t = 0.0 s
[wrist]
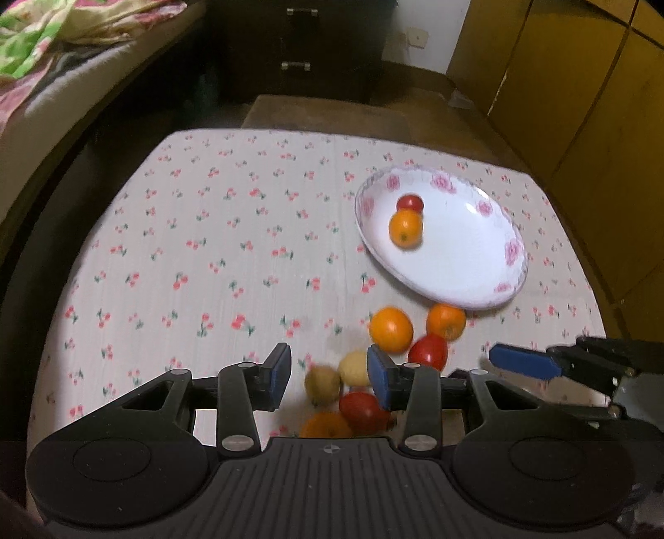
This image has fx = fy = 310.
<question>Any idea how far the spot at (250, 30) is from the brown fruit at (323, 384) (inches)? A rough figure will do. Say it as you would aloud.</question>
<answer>thirty-nine inches</answer>
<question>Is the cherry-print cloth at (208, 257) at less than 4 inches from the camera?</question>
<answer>no</answer>
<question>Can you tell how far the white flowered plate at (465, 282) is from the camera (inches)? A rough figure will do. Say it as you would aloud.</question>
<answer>eleven inches</answer>
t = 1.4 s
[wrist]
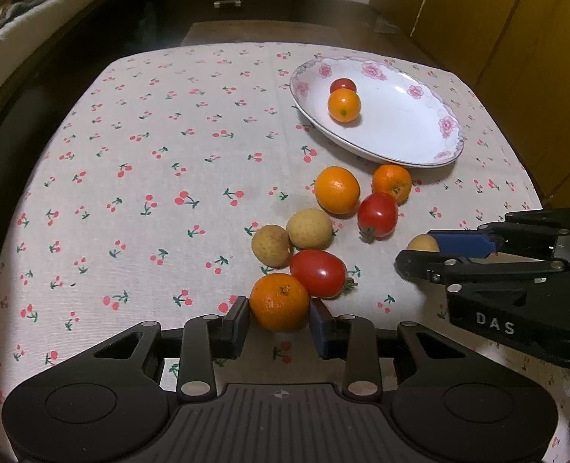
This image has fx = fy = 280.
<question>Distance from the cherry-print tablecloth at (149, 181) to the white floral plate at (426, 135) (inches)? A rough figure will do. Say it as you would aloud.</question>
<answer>eleven inches</answer>
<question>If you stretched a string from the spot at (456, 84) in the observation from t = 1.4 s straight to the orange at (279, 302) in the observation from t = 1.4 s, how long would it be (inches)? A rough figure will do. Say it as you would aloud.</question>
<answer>eighteen inches</answer>
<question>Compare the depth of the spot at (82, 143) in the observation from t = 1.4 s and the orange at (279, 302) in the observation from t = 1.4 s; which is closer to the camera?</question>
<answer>the orange at (279, 302) in the observation from t = 1.4 s</answer>
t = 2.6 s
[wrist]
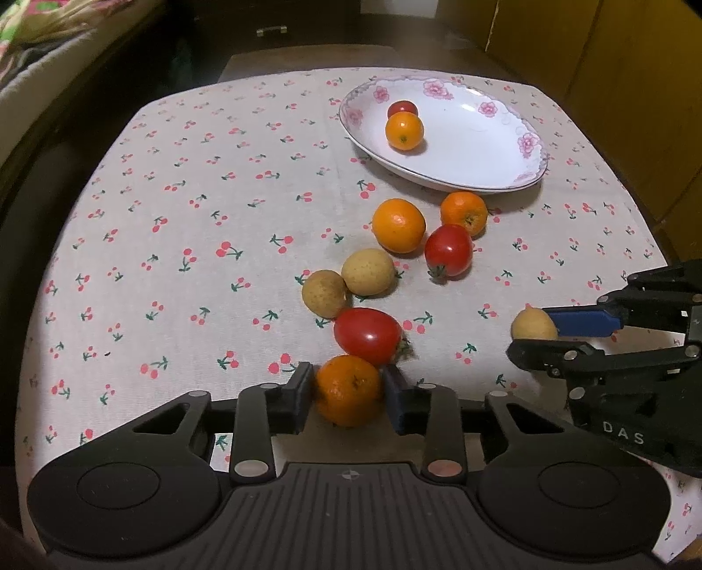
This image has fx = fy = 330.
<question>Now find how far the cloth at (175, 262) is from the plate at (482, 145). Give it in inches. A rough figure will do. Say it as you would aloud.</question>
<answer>eleven inches</answer>
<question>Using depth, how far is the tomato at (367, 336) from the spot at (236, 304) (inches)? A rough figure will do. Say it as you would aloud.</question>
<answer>three inches</answer>
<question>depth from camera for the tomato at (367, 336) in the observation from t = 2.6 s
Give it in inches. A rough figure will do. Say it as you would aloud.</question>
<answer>six inches</answer>
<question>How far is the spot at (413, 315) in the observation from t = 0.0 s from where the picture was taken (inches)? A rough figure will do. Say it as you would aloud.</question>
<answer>ten inches</answer>
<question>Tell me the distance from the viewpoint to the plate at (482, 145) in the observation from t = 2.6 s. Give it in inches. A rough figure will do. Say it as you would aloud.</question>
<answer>eleven inches</answer>
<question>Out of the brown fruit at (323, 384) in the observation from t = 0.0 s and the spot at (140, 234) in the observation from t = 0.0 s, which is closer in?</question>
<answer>the brown fruit at (323, 384) in the observation from t = 0.0 s</answer>
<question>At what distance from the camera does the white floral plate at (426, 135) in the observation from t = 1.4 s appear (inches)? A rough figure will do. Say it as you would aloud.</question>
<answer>eleven inches</answer>
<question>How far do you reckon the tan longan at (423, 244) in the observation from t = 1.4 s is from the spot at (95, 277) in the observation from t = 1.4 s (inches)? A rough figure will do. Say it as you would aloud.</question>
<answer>nine inches</answer>
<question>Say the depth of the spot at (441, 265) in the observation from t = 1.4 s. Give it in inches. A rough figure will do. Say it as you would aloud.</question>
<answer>six inches</answer>
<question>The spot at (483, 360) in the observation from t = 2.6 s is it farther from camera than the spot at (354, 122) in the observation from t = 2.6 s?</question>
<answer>no</answer>
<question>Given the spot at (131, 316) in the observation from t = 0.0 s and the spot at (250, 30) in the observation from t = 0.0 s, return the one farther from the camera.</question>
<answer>the spot at (250, 30) in the observation from t = 0.0 s</answer>
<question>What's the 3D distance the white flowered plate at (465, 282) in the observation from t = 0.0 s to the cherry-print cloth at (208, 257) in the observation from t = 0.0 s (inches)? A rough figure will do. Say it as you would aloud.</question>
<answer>nine inches</answer>
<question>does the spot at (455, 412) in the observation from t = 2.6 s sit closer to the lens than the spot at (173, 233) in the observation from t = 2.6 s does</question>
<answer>yes</answer>
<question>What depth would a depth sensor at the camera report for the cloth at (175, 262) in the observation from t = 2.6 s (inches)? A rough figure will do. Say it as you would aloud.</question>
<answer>eight inches</answer>
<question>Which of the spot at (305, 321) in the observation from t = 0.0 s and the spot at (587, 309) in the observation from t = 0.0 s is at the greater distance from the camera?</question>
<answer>the spot at (587, 309) in the observation from t = 0.0 s</answer>
